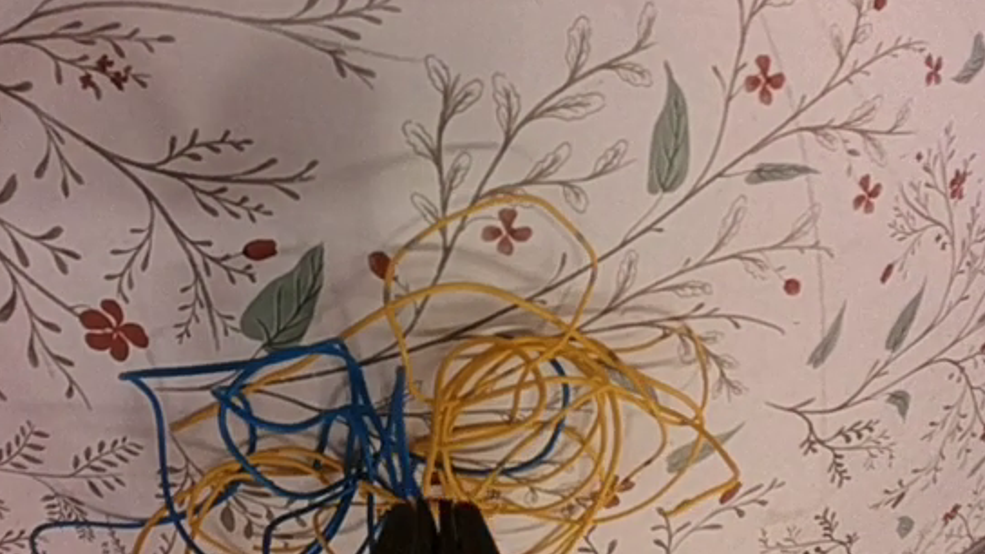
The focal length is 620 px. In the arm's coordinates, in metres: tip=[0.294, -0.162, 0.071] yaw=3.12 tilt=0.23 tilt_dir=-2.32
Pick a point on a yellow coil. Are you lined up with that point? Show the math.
Yellow coil: at (585, 402)
Going straight down, the gripper lands at: (393, 336)
Offset right in the image ≈ 0.057 m
Offset up in the image ≈ -0.028 m
Image right, in the arm's axes = (cos(yaw), sin(yaw)) = (cos(3.12), sin(3.12)) = (-1.000, 0.022)
Image up, in the arm's axes = (-sin(yaw), cos(yaw)) = (-0.022, -1.000)
Move = offset right · image right + offset up · image up = 0.057 · (-1.000, 0.022) + (-0.028) · (-0.022, -1.000) = (-0.056, 0.029) m
New position = tip + move = (0.294, -0.162) + (-0.056, 0.029) = (0.238, -0.133) m
Distance to move = √((-0.056)² + 0.029²) = 0.063 m
Lined up (within 0.02 m)? 0.063 ≥ 0.02, so no
